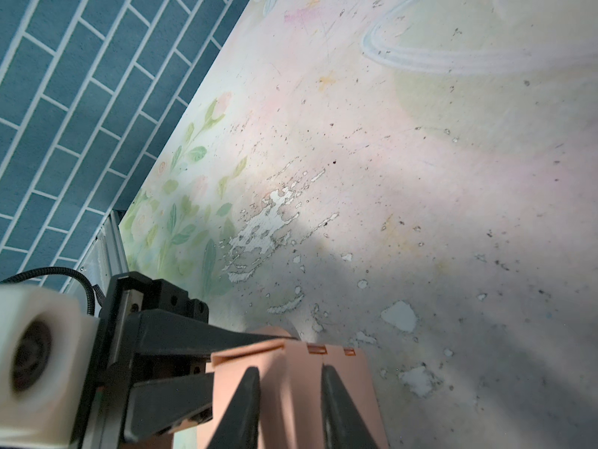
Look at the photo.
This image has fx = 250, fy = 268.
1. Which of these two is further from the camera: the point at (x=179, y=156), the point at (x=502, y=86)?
The point at (x=179, y=156)
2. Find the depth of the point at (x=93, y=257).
20.4 inches
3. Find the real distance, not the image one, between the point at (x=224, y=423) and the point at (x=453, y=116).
8.7 inches
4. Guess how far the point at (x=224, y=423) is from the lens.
2.6 inches
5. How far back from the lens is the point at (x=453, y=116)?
7.6 inches
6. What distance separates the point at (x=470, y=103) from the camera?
7.5 inches
